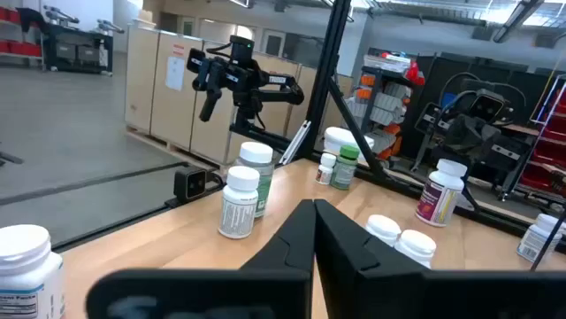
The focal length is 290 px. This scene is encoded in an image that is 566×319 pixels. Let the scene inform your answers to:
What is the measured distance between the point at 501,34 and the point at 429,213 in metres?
4.719

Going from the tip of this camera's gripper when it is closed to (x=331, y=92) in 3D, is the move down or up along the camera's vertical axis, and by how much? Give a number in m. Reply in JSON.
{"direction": "up", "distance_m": 0.199}

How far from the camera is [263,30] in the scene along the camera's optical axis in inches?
174.73

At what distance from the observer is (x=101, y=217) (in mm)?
1670

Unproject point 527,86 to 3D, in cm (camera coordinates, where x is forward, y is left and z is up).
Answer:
(350.2, -300.6, 92.0)

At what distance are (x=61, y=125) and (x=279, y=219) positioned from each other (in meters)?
3.315

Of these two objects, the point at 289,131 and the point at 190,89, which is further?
the point at 289,131

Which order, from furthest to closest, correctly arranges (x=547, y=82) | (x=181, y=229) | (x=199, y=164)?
(x=547, y=82), (x=199, y=164), (x=181, y=229)

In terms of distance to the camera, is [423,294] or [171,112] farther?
[171,112]

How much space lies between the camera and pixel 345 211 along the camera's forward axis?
21.85 inches

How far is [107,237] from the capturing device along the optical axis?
349mm

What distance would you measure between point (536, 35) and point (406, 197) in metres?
4.650

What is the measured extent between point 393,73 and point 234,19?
3.094 m

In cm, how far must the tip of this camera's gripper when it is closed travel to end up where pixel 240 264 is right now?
27.5

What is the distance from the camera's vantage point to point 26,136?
246.5 cm

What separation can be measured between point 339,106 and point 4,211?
1.889m

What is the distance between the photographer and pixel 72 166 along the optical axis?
2132 millimetres

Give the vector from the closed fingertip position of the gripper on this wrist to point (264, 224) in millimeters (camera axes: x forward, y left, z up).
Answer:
(341, 41, -81)

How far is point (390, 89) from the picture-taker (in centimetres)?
268.9

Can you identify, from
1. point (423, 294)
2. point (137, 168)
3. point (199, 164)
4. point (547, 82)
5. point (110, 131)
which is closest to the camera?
point (423, 294)

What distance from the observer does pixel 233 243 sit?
0.390 metres

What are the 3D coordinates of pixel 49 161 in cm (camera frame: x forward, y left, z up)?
(213.3, 176.2, -0.5)

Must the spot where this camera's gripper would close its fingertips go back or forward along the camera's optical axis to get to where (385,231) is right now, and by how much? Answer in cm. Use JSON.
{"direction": "forward", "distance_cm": 23.2}

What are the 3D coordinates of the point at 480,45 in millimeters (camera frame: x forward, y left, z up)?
(4073, -2824, 1655)

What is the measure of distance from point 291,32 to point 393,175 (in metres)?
4.009

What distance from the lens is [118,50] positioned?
4595 mm

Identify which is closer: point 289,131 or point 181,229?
point 181,229
